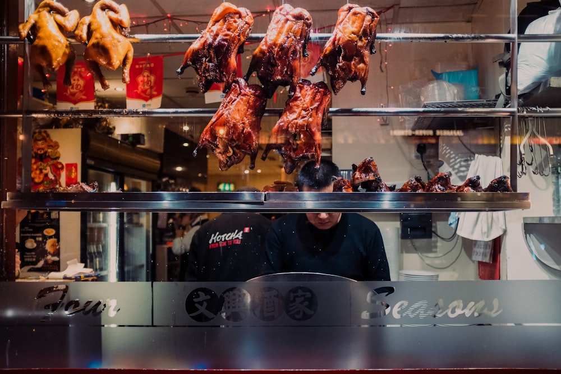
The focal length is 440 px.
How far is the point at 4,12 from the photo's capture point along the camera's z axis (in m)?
2.65

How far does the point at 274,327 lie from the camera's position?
7.79 feet

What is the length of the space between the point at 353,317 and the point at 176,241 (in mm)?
1599

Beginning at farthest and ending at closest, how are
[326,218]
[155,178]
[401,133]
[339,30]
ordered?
[155,178] > [401,133] > [326,218] > [339,30]

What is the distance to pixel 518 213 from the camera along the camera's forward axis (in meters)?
3.40

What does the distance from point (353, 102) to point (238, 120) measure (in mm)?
1559

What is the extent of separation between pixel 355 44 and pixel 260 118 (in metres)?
0.56

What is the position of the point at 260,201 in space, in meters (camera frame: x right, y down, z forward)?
(-0.09, 0.06, 1.87)

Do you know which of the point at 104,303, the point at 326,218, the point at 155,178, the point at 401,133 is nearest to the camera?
the point at 104,303

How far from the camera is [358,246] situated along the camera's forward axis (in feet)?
9.51

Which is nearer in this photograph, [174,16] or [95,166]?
[174,16]

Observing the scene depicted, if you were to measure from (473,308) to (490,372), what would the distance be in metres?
0.73

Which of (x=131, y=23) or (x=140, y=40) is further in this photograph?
(x=131, y=23)

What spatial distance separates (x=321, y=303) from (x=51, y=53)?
1.91m

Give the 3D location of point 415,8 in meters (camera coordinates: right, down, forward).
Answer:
(1.04, -1.37, 3.33)

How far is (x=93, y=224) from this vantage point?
344cm

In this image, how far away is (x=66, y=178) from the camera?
12.6ft

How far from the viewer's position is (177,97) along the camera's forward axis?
11.8 feet

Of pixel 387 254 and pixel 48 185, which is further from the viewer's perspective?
pixel 48 185

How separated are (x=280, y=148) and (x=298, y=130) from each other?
0.39 feet

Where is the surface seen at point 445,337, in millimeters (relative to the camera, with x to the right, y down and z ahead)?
(805, 737, 2129)

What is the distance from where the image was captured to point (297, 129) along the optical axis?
201cm

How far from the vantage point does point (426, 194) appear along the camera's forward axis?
1885 mm
